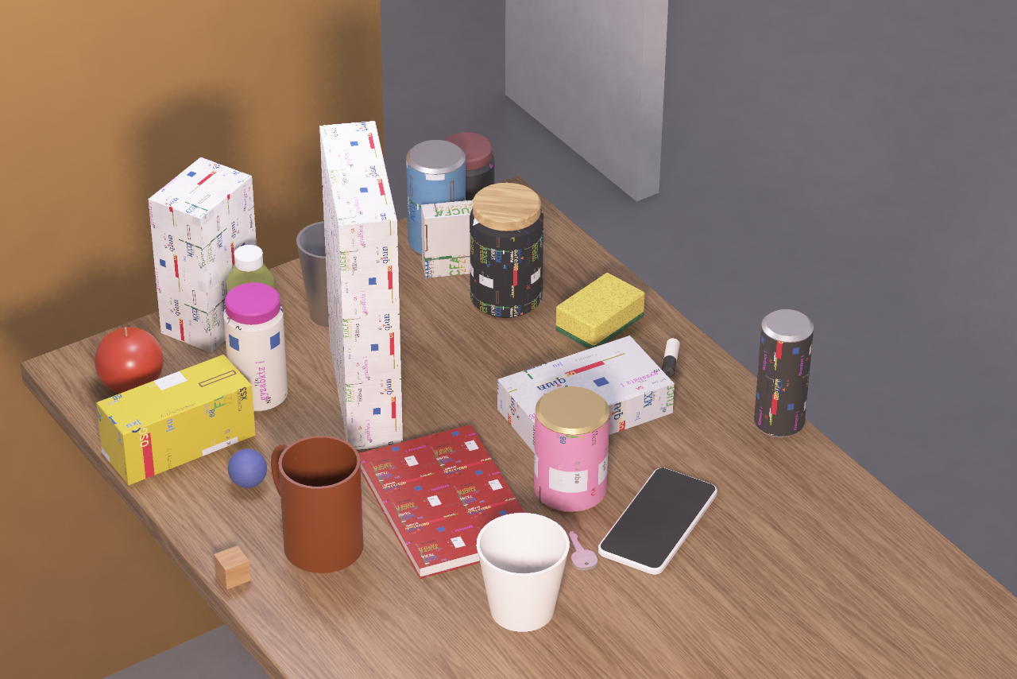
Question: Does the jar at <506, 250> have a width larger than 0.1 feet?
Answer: Yes

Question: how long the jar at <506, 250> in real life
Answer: 0.5 feet

